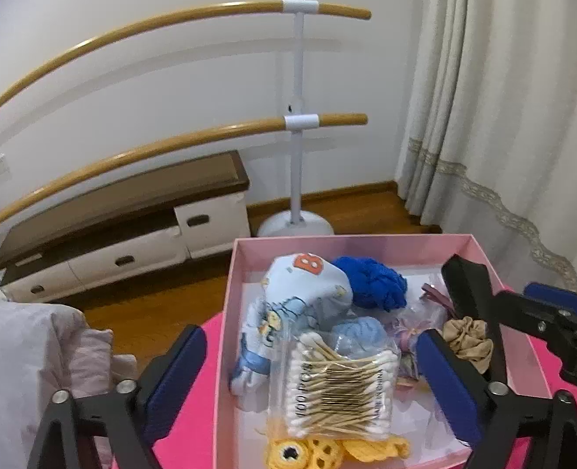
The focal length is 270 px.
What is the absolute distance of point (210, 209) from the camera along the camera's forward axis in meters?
1.009

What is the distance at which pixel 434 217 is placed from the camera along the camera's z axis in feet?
4.169

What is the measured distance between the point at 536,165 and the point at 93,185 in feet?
5.866

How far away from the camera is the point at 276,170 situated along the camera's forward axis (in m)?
1.278

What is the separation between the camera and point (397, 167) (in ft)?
4.986

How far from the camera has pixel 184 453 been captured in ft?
0.592

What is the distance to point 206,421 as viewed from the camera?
0.209 meters

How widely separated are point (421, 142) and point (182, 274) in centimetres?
135.5

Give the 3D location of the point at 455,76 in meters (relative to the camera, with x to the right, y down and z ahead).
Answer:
(0.681, -0.695, 0.876)

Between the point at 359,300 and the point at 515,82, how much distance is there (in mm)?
1042

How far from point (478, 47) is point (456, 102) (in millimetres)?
281

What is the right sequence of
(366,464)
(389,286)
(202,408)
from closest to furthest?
(366,464)
(202,408)
(389,286)

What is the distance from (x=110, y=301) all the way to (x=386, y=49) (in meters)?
1.753

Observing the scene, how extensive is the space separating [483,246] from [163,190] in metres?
1.375

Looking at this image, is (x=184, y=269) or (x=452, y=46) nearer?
(x=452, y=46)

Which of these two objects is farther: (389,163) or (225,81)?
(389,163)

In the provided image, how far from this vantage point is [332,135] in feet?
4.171

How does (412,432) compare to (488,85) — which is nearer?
(412,432)

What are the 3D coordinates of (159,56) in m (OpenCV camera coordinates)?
(-0.474, -0.644, 0.759)

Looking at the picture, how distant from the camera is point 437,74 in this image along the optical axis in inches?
39.05

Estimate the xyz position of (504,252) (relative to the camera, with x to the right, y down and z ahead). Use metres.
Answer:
(0.902, 0.056, 0.900)

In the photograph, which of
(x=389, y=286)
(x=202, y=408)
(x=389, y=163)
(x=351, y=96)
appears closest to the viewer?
(x=202, y=408)

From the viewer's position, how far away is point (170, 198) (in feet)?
3.107
